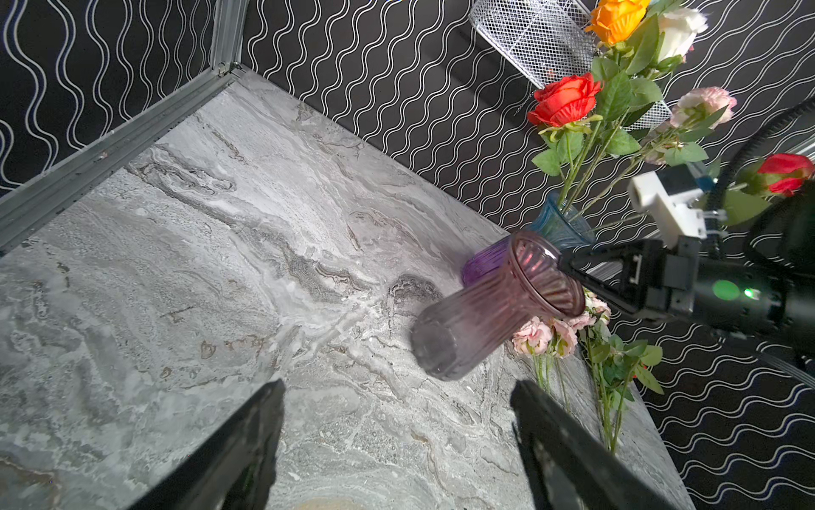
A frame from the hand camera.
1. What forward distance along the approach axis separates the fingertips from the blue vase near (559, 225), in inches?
Approximately 13.1 inches
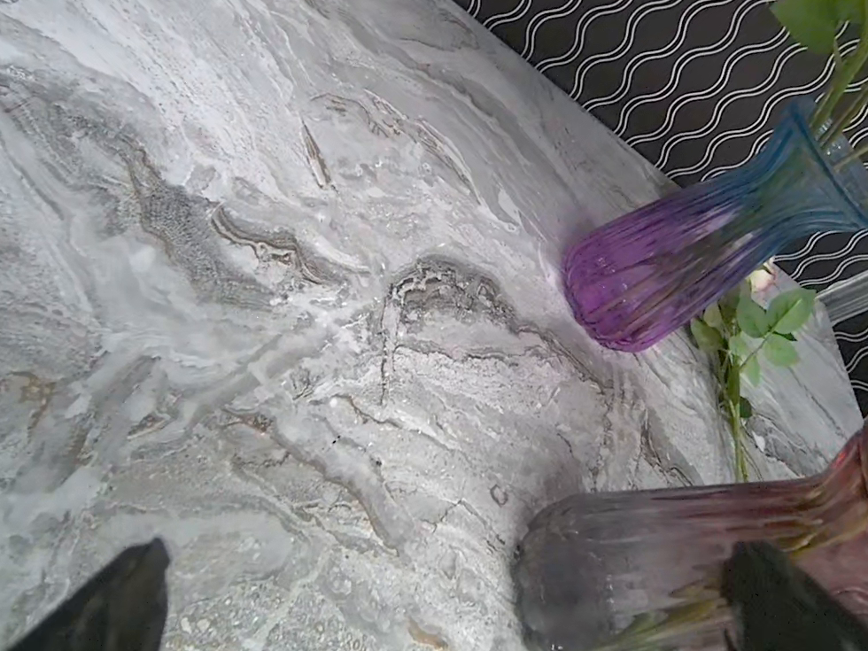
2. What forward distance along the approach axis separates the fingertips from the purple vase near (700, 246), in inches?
Approximately 13.3 inches
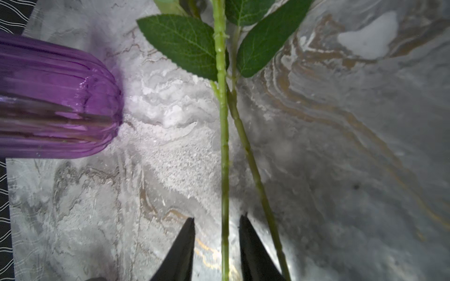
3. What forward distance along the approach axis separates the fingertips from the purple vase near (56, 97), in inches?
Approximately 2.7 inches
